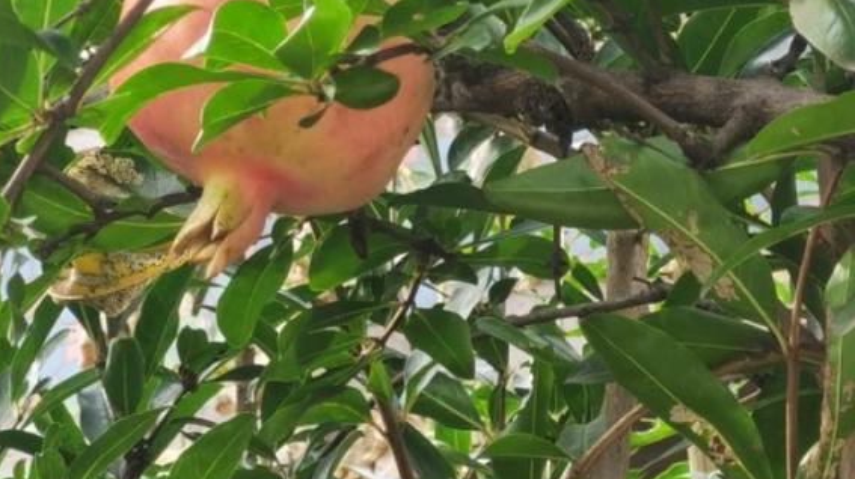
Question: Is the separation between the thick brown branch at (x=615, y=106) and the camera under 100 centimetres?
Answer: Yes

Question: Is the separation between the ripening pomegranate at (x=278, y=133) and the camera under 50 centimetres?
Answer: No

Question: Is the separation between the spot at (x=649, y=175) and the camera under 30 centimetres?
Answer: No

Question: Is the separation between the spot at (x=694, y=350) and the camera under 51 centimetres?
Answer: No

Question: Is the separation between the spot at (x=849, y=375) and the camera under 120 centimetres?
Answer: Yes

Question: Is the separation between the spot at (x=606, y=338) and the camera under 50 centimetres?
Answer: No

